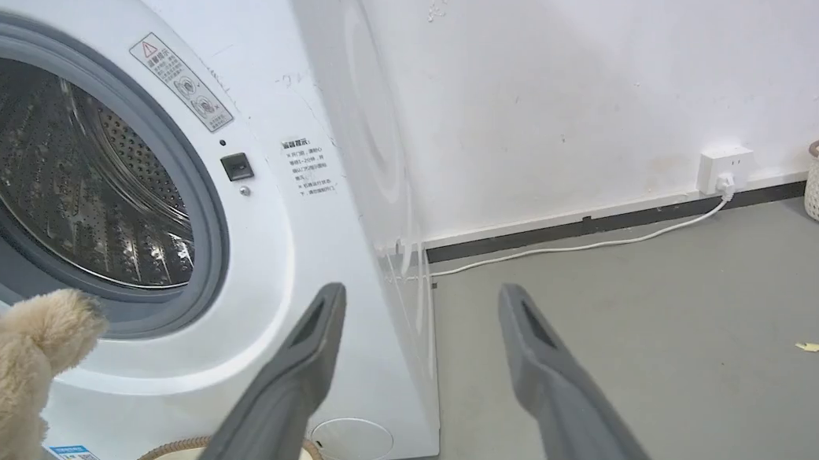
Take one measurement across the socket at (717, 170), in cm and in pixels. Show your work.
Physical size ≈ 11.6 cm
Edge pixels: (697, 173), (754, 166)
Size in pixels = √((754 - 697)² + (173 - 166)²) = 57 px
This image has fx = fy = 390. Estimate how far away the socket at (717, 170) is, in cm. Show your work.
Distance = focal length × physical size / size in pixels = 390 × 11.6 / 57 = 79.4 cm
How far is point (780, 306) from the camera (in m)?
0.66
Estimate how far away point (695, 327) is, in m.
0.67
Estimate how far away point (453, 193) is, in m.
0.90
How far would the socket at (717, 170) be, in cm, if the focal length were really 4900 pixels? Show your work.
Distance = focal length × physical size / size in pixels = 4900 × 11.6 / 57 = 997.2 cm
